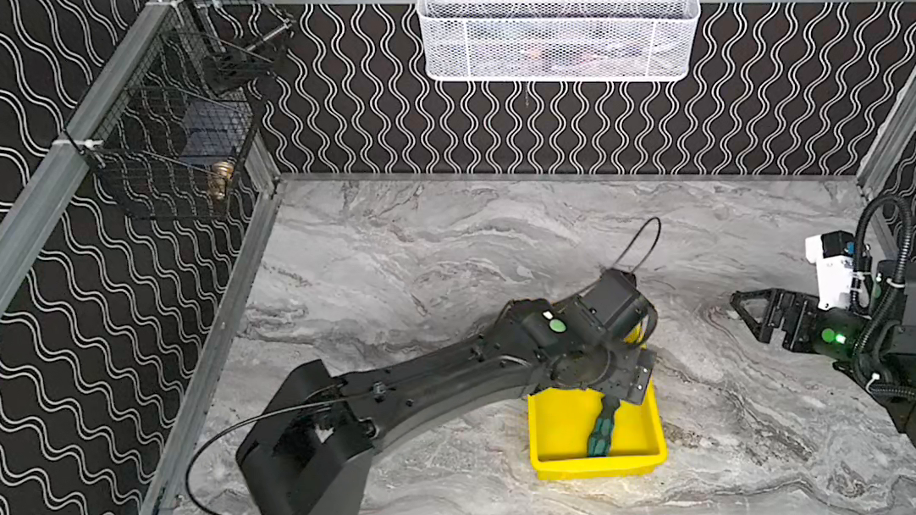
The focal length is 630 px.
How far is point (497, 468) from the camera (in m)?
0.883
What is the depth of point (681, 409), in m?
0.934
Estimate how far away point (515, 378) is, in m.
0.557
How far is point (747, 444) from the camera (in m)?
0.903
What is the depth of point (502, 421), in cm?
91.8
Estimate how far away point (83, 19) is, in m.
0.768
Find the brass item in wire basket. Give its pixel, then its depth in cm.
(220, 170), 82.9 cm
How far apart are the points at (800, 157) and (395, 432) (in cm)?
102.8
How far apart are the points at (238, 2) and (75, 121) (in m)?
0.316
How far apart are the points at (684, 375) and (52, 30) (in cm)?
92.7
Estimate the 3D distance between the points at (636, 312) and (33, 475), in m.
0.676
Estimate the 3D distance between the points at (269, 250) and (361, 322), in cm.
23.7
